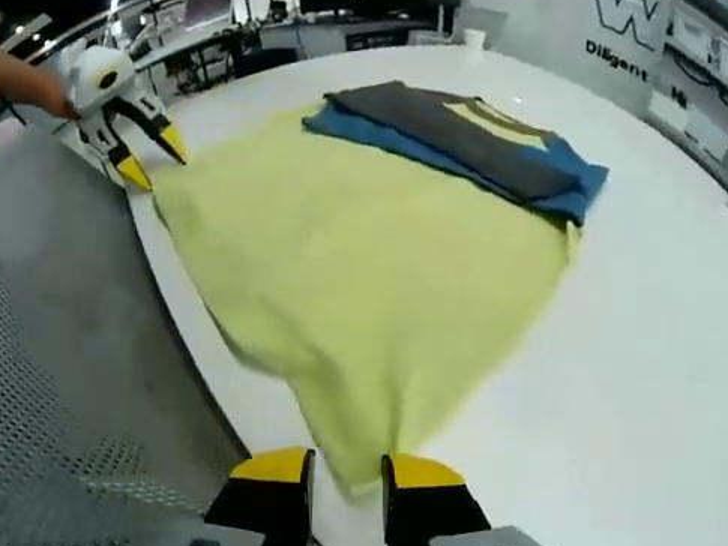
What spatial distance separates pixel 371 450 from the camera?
115 millimetres

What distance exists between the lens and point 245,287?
0.178 metres

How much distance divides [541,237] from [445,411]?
0.505ft

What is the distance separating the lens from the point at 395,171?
0.861ft

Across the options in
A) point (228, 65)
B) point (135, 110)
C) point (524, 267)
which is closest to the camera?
point (524, 267)

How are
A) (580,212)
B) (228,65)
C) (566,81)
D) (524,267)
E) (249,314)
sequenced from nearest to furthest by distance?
1. (249,314)
2. (524,267)
3. (580,212)
4. (566,81)
5. (228,65)

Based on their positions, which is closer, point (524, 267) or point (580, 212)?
point (524, 267)

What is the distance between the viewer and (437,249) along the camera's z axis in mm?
199

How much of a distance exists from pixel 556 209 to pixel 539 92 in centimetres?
51.4

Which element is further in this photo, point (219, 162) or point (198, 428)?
point (219, 162)

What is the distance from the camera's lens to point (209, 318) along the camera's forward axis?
0.550 ft

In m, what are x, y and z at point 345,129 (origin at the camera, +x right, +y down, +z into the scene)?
(-0.017, -0.155, 0.317)

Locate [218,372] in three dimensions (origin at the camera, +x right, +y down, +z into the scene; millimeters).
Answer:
(-75, 50, 145)

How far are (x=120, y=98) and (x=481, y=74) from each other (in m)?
0.667

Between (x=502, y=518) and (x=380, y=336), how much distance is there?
10.8 centimetres

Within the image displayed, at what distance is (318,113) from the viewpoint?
0.352 metres

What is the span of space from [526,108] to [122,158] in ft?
1.851

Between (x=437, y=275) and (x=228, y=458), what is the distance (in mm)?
152

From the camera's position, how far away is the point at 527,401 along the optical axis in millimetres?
134

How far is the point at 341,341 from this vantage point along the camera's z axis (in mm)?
153

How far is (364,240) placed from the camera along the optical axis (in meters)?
0.204

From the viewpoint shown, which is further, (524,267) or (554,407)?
(524,267)

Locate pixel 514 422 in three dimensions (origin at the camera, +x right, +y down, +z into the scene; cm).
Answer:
(7.3, 6.9, 12.7)
